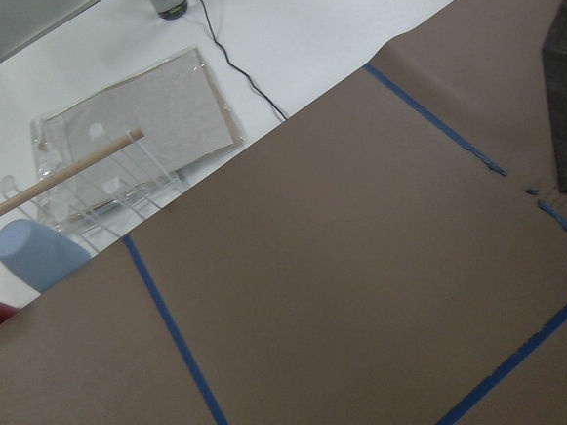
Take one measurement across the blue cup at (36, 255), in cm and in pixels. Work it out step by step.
Real span ≈ 6.8 cm
Edge pixels: (21, 279), (53, 231)
Span in the image = √((53 - 21)² + (279 - 231)²) = 58 px
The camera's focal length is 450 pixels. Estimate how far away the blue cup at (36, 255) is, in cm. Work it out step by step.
Distance from the camera = focal length · real span / span in the image = 450 · 6.8 / 58 = 52.8 cm
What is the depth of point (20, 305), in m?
0.68
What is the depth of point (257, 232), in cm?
55.8
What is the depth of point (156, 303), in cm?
53.8
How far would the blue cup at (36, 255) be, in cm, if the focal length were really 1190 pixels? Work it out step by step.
Distance from the camera = focal length · real span / span in the image = 1190 · 6.8 / 58 = 139.5 cm
